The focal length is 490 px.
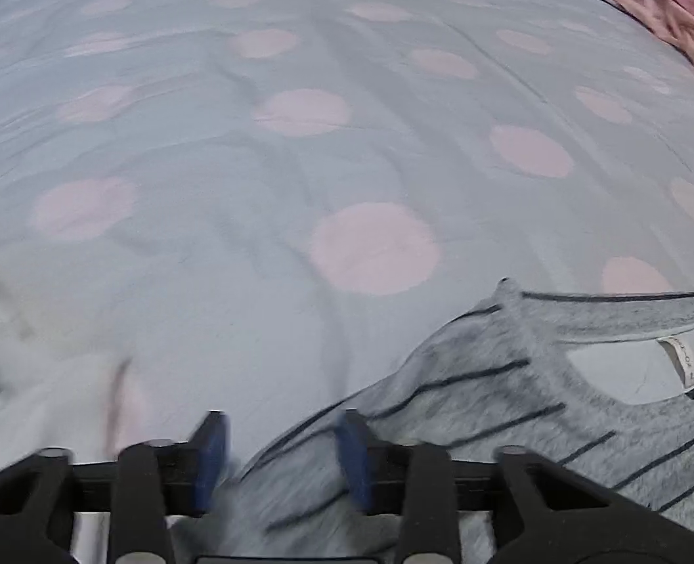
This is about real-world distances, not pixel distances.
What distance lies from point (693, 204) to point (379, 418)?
34.7cm

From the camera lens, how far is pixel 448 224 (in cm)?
28.3

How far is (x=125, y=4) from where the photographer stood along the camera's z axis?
50.1 cm

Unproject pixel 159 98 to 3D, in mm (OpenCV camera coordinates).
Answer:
(-146, -149, 351)

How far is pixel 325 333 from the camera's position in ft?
0.749

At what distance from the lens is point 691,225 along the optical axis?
1.052 ft

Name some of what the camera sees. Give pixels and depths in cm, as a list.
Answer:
- dotted bedsheet (283, 163): 30.5 cm

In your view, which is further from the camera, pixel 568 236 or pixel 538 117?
pixel 538 117

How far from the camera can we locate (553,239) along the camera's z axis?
28.6 cm

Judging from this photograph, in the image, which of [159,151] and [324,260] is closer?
[324,260]

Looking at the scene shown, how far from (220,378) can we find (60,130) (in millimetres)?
258

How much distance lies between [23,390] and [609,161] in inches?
16.71

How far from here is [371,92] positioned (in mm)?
371

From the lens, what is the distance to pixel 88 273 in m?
0.238

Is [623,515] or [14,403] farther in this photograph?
[14,403]

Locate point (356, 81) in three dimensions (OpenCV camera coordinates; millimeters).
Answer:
(11, -164, 380)

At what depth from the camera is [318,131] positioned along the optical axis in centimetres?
33.0

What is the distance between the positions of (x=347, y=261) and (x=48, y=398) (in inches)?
6.36
